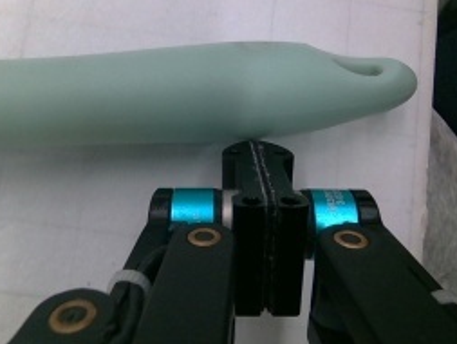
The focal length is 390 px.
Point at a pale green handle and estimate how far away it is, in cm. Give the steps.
Position in the image: (228, 91)
Endpoints: (149, 51), (153, 141)
Size in the image = √((153 - 149)² + (141 - 51)²) = 90 px
True size ≈ 2.3 cm
Depth = focal length × true size / size in the image = 390 × 2.3 / 90 = 10.0 cm
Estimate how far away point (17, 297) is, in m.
0.106
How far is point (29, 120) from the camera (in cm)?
9.4
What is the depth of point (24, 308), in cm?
10.6
